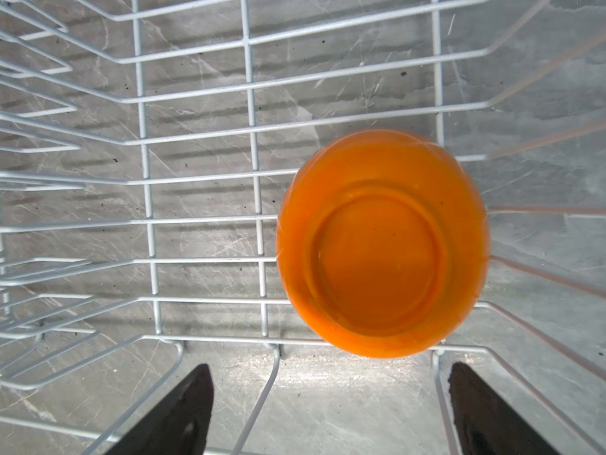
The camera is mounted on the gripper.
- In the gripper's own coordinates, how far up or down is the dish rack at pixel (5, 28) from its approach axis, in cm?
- up: 11.6 centimeters
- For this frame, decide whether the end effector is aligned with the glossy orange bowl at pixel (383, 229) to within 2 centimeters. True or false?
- false
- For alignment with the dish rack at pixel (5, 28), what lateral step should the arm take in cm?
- left: 27.4 centimeters
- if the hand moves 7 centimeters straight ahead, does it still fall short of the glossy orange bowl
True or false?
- false
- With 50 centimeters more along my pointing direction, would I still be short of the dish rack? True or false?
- false
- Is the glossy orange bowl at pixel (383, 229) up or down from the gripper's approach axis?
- up
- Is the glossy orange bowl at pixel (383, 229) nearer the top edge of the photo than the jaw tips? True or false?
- true
